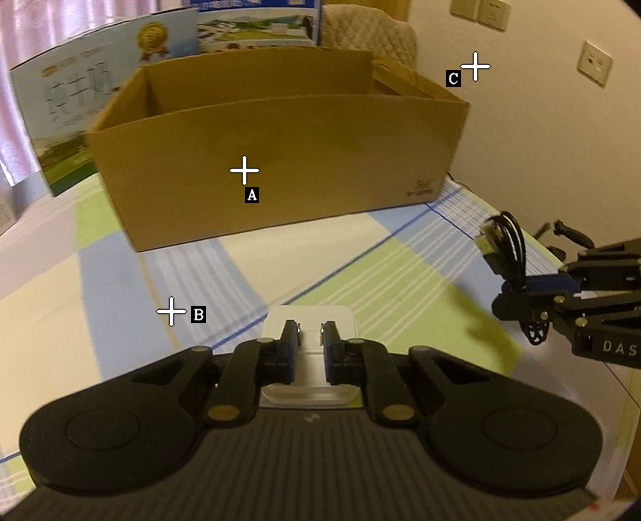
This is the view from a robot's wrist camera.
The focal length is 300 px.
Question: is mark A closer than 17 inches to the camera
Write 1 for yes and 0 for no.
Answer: 1

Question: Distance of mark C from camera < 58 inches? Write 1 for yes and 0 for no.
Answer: 1

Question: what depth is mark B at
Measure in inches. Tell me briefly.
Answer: 8.5 inches or so.

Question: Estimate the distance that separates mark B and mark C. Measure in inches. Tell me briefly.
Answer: That's roughly 34.1 inches.

